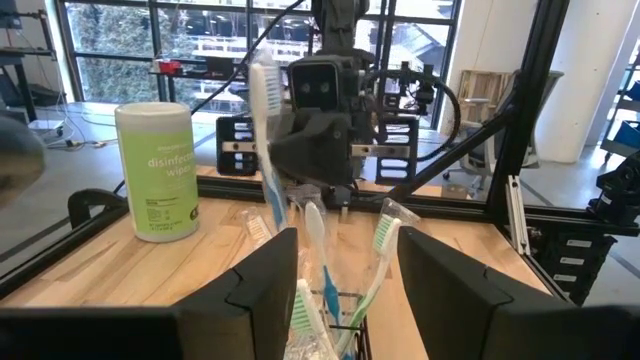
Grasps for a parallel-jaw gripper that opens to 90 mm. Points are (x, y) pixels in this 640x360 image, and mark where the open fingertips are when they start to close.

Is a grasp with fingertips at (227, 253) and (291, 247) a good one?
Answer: Yes

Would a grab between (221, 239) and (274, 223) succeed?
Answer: No

